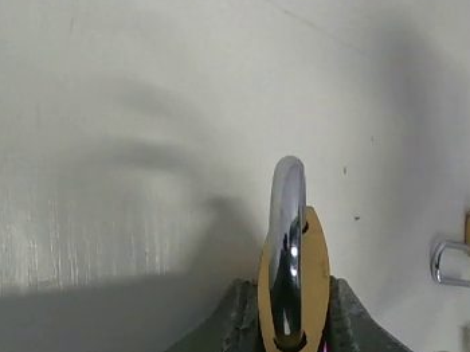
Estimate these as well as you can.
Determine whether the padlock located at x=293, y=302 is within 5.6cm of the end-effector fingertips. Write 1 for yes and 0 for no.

1

